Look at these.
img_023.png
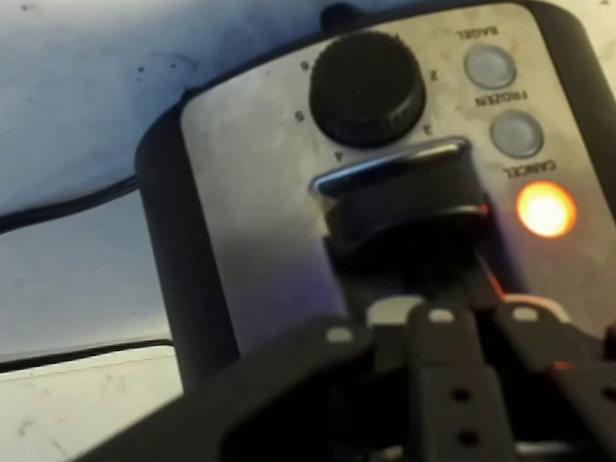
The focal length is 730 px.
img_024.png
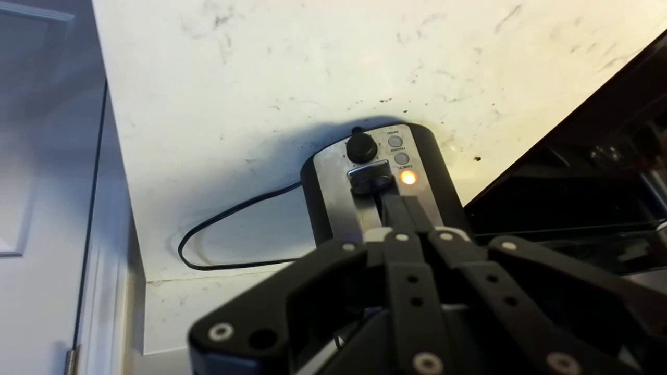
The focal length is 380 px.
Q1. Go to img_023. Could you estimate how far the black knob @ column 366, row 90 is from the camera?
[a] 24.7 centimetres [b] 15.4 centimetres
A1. [b] 15.4 centimetres

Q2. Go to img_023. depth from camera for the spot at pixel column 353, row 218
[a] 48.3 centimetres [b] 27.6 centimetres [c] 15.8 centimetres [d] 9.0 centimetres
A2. [c] 15.8 centimetres

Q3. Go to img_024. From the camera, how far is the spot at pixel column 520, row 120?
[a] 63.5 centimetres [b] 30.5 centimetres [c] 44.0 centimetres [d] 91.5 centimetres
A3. [c] 44.0 centimetres

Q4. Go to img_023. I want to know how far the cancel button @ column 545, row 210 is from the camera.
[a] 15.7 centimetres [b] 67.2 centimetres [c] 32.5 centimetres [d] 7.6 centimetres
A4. [a] 15.7 centimetres

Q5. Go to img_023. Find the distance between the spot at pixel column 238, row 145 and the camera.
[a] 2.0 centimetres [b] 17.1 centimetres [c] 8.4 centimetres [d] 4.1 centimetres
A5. [b] 17.1 centimetres

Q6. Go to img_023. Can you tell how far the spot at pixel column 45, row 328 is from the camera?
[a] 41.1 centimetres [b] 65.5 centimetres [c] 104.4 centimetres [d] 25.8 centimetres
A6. [a] 41.1 centimetres

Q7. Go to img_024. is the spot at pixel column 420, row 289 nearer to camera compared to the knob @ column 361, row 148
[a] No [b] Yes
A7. [b] Yes

